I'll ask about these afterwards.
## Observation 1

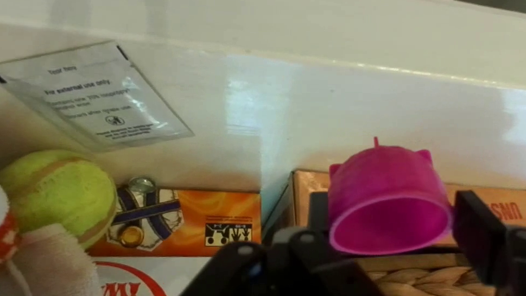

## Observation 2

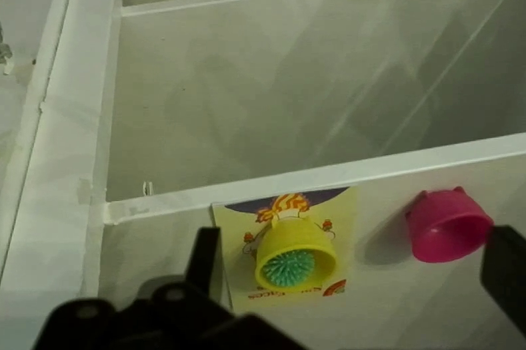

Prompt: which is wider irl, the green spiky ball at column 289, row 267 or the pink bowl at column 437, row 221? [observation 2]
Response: pink bowl

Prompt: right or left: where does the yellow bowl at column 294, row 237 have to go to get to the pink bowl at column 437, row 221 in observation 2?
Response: right

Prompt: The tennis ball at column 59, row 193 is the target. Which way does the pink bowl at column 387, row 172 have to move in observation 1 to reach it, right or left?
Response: left

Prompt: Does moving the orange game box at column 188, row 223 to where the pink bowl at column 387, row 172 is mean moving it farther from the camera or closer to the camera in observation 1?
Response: closer

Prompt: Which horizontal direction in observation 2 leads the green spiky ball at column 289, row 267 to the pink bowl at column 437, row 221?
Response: right

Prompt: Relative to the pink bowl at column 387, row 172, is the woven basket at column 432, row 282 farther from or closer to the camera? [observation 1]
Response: farther

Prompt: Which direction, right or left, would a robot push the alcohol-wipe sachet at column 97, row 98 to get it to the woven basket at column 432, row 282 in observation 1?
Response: right

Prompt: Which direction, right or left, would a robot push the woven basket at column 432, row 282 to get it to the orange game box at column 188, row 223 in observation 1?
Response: left

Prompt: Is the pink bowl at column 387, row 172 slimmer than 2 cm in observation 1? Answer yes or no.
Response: no

